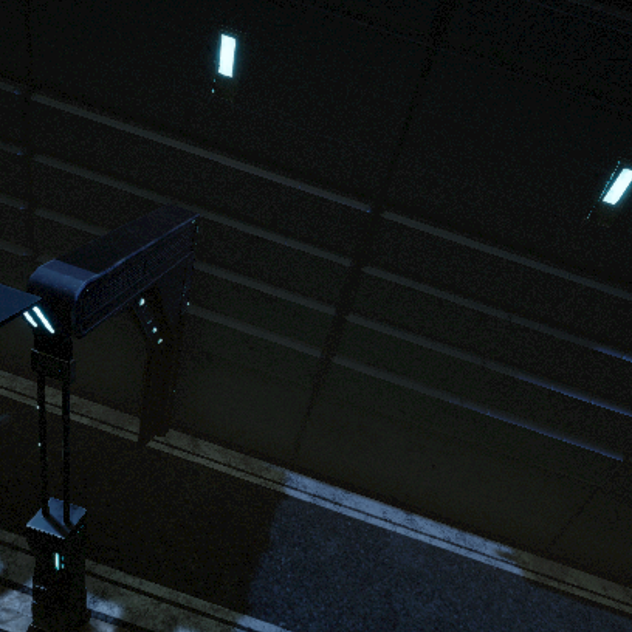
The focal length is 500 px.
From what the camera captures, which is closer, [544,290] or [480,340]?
[544,290]

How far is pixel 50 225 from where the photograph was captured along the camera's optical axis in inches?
366

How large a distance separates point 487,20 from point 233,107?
3738 mm

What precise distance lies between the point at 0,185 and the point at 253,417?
634 centimetres

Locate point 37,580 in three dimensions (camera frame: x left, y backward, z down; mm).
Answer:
(3623, -6067, 3448)

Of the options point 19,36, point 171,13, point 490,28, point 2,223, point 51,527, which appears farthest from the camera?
point 2,223

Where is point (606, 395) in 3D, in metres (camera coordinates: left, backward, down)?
(-5.14, -8.69, 1.44)

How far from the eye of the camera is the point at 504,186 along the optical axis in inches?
308

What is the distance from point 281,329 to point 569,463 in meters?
6.10

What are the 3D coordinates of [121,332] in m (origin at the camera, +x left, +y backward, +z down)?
(4.00, -10.23, 0.38)

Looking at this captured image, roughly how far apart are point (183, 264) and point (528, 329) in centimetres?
593

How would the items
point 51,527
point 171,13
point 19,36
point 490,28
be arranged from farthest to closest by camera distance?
point 19,36
point 171,13
point 490,28
point 51,527

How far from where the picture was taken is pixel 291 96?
25.9ft

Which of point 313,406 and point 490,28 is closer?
point 490,28

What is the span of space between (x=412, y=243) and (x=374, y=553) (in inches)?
234

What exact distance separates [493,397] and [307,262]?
419 cm

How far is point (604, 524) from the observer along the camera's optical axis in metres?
9.95

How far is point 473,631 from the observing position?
329 inches

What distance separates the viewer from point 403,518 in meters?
10.4

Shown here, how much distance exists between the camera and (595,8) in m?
6.68

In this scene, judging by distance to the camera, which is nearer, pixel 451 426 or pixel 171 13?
pixel 171 13

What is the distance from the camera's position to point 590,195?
302 inches

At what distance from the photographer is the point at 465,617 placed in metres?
8.58
